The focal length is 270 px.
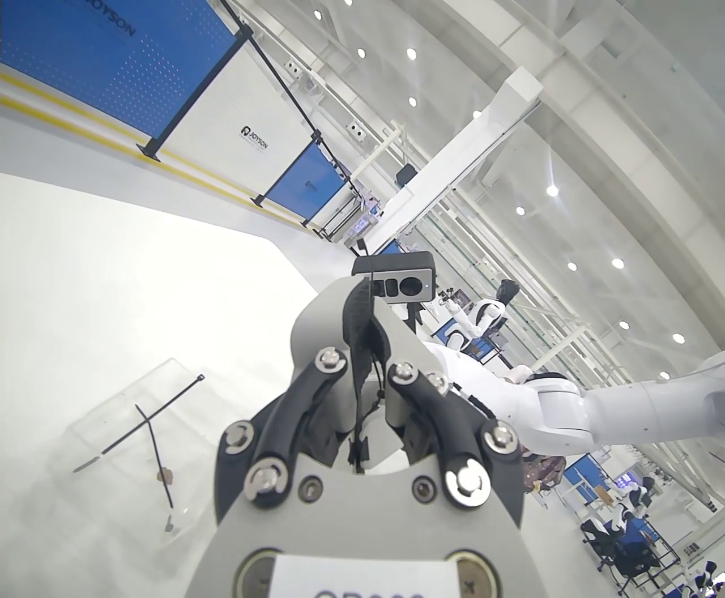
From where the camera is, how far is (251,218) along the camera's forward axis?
9.831 ft

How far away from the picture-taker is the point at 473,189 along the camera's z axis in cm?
547.2

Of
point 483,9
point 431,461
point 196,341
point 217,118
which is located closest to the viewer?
point 431,461

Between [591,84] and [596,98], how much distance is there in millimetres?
190

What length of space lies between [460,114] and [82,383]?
5660 mm

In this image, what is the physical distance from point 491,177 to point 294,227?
3.72m

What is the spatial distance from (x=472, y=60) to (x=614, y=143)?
2.35m

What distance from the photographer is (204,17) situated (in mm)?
1522

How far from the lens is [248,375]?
0.34 meters

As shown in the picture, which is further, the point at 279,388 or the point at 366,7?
the point at 366,7

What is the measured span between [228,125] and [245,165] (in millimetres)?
526

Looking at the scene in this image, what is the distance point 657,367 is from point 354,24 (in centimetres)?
784.4

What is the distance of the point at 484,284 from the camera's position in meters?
5.50

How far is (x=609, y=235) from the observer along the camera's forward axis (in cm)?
395.9

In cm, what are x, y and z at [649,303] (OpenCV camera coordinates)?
(446.7, 7.3, 401.4)

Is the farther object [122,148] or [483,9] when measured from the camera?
[483,9]

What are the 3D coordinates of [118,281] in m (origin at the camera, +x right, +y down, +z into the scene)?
(-0.274, -0.020, 0.284)

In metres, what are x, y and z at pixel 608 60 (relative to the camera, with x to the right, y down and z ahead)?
(2.762, -2.756, 2.723)

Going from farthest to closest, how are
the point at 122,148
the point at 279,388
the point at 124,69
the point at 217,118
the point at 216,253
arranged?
the point at 217,118 → the point at 122,148 → the point at 124,69 → the point at 216,253 → the point at 279,388

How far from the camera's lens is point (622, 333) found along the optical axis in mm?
4729

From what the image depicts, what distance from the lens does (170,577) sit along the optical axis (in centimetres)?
15.2

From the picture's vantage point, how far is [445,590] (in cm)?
4.4

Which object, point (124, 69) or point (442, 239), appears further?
point (442, 239)
